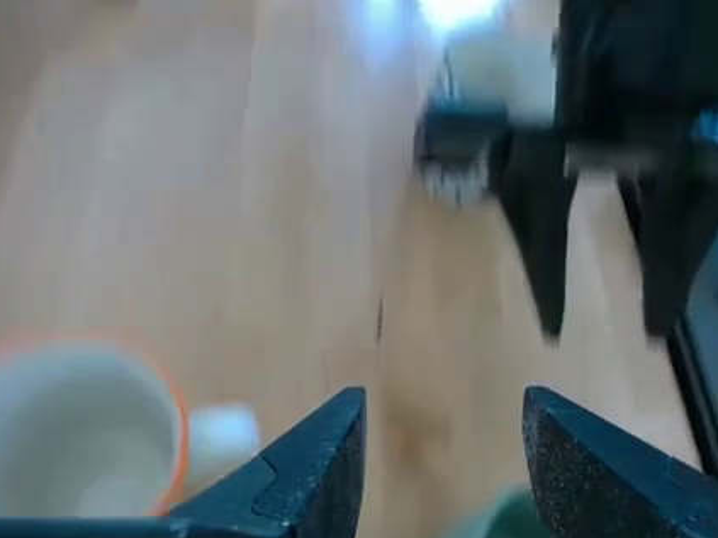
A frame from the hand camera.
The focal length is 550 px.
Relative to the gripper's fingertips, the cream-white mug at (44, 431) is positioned 0.165 m left, 0.077 m down and 0.112 m forward.
